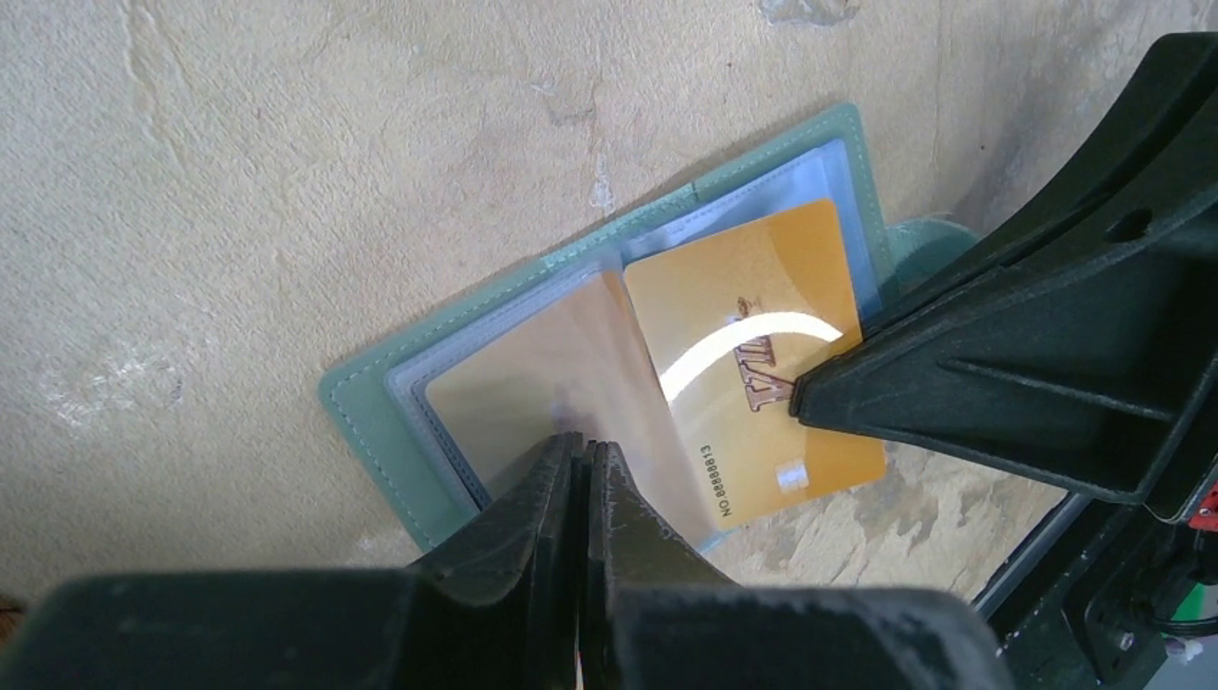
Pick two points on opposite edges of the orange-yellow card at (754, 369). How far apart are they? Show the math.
Actual size ≈ 5.3 cm
Edge pixels: (667, 398), (860, 335)
Apparent size = √((860 - 667)² + (398 - 335)²) = 203 px
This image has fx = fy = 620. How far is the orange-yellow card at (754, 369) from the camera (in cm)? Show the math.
Distance from the camera = focal length × actual size / apparent size = 620 × 5.3 / 203 = 16.2 cm
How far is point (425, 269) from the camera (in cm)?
13.9
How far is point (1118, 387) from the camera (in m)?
0.142
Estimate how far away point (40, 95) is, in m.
0.107
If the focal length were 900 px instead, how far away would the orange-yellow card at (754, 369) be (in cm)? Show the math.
Distance from the camera = focal length × actual size / apparent size = 900 × 5.3 / 203 = 23.5 cm
